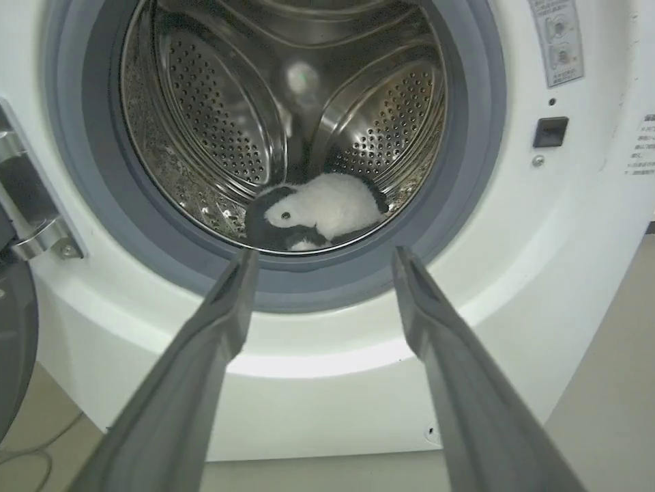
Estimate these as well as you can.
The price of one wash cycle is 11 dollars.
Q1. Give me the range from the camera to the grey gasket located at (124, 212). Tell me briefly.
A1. Around 11.3 inches.

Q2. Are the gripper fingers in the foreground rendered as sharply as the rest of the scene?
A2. No, the gripper fingers in the foreground appear somewhat blurred.

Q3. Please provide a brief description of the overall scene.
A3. A white front-loading washing machine stands open, with a soft-looking black and white item resting at the bottom of its metal interior. Two dark gripper fingers extend from the lower edge of the view towards the opening.

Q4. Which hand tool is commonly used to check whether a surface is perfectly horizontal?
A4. A spirit level

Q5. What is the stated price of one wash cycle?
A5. 11 dollars

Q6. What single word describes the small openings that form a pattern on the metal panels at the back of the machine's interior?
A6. Holes

